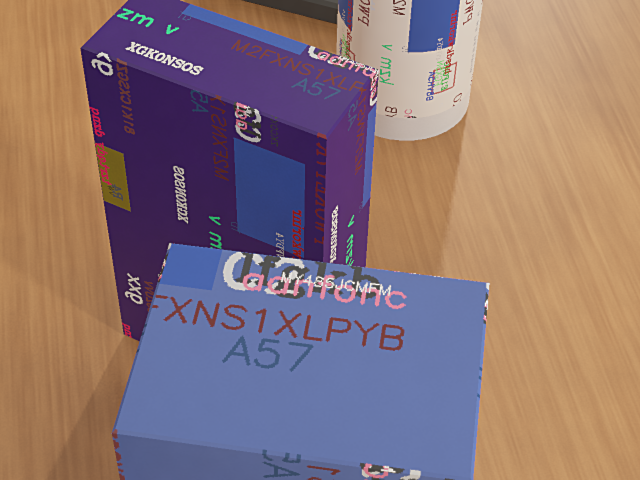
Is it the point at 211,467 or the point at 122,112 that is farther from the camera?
the point at 122,112

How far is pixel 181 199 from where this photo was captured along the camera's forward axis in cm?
47.8

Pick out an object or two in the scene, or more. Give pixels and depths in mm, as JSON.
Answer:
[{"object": "box", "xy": [224, 143], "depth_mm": 444}]

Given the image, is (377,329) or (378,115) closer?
(377,329)

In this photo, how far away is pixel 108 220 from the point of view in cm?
51.0

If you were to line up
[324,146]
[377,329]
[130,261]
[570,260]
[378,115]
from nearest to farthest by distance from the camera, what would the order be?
[377,329] → [324,146] → [130,261] → [570,260] → [378,115]

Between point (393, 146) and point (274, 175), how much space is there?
0.690 ft

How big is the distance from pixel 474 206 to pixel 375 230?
5.0 centimetres

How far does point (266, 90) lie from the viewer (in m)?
0.43

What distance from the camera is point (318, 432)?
1.078 ft

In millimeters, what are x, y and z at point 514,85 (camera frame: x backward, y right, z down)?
(-678, 100, -80)

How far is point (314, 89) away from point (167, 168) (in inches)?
2.68

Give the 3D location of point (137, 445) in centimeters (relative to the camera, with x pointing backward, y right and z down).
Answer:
(-33.1, -4.6, 5.2)

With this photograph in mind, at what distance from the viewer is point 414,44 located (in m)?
0.60

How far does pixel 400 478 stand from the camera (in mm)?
324

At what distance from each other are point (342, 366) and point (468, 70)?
1.060 ft

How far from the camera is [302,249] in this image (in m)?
0.46

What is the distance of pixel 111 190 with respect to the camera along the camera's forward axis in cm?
49.5
